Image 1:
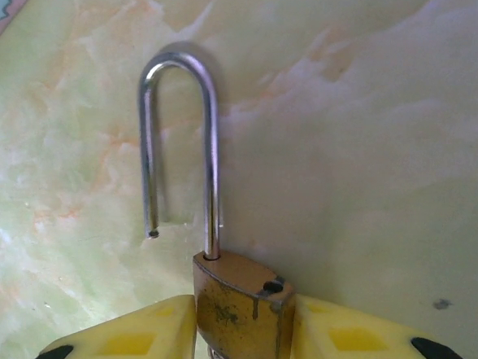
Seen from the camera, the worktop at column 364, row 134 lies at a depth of 2.7 in.
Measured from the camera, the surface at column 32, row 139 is 4.5 in away.
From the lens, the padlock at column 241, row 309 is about 3.1 in away.
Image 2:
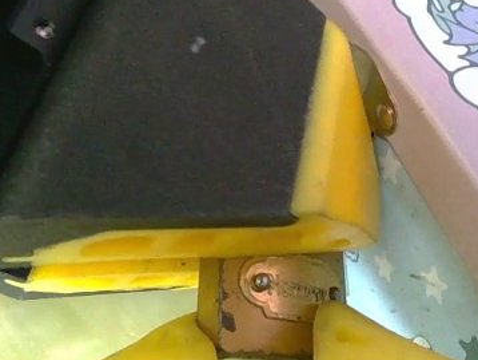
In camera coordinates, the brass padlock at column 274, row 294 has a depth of 3.4 in.
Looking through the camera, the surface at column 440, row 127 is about 3.8 in away.
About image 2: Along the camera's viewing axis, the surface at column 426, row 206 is 4.1 in out.
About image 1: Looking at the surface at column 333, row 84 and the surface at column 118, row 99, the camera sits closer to the surface at column 333, row 84.
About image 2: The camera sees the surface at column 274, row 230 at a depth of 2.8 in.
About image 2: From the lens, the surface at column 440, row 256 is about 4.0 in away.
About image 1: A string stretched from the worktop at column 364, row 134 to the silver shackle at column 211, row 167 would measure 1.5 in.
